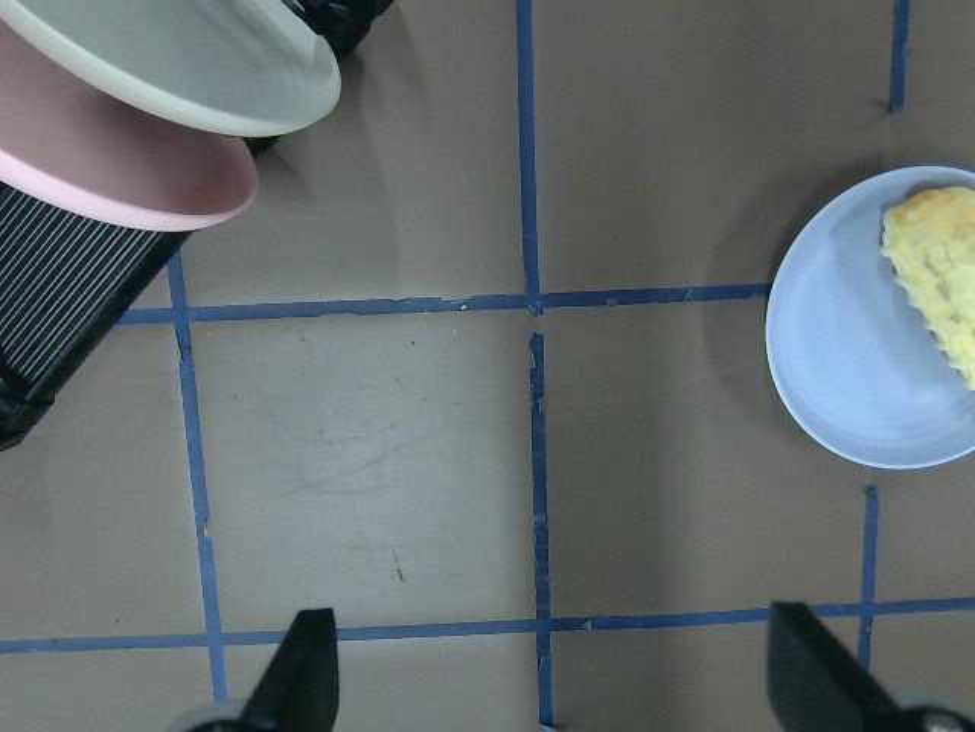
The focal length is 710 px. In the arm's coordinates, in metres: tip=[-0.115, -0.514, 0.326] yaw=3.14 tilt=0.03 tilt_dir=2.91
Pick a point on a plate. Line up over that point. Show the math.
Plate: at (861, 374)
Where the gripper would land: (500, 394)
Error right in the picture ≈ 0.251 m
Error up in the picture ≈ 0.007 m
Picture right, in the arm's axes = (cos(yaw), sin(yaw)) = (cos(3.14), sin(3.14)) = (-1.000, 0.002)
Picture up, in the arm's axes = (-sin(yaw), cos(yaw)) = (-0.002, -1.000)
Move = error right · picture right + error up · picture up = 0.251 · (-1.000, 0.002) + 0.007 · (-0.002, -1.000) = (-0.251, -0.006) m
Target = tip + move = (-0.115, -0.514) + (-0.251, -0.006) = (-0.366, -0.520) m
Distance to move = √((-0.251)² + (-0.006)²) = 0.251 m
Lined up already (within 0.02 m)? 0.251 ≥ 0.02, so no
